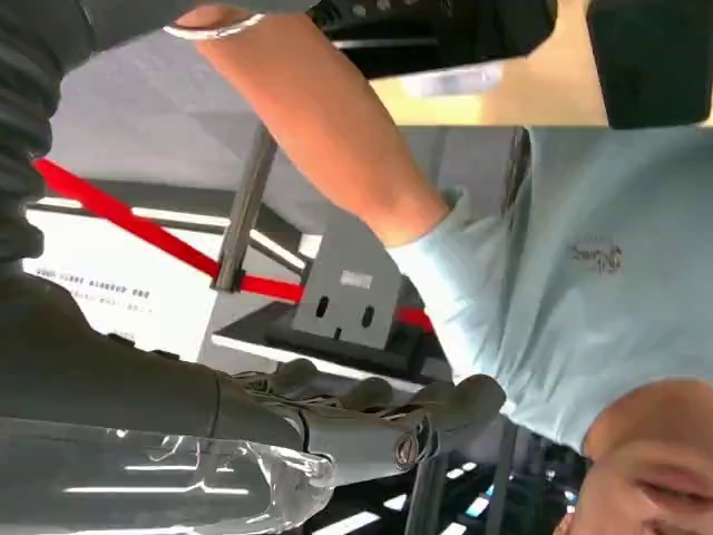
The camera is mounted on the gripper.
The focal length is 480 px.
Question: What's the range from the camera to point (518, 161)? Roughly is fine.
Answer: Approximately 1.39 metres.

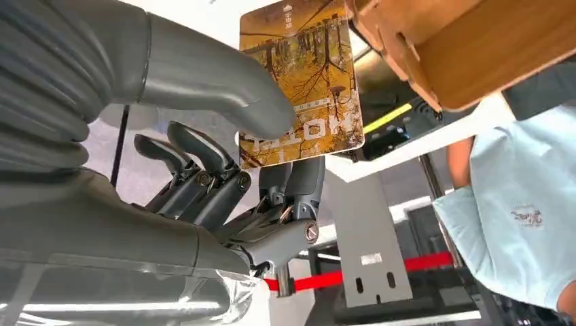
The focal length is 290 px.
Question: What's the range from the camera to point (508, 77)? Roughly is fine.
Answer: Approximately 0.16 metres.

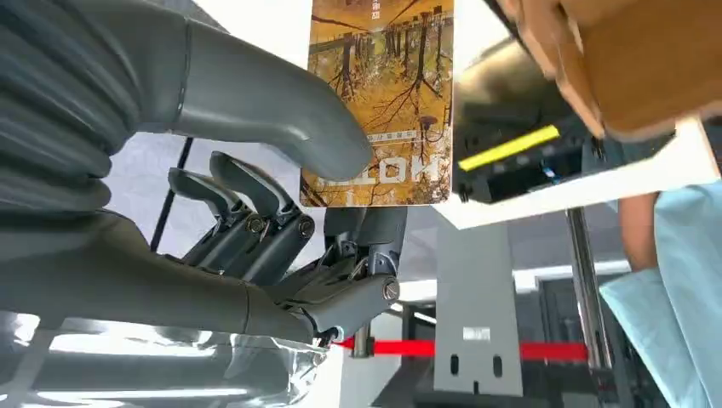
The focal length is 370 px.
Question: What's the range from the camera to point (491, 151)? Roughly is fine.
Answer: Approximately 0.28 metres.

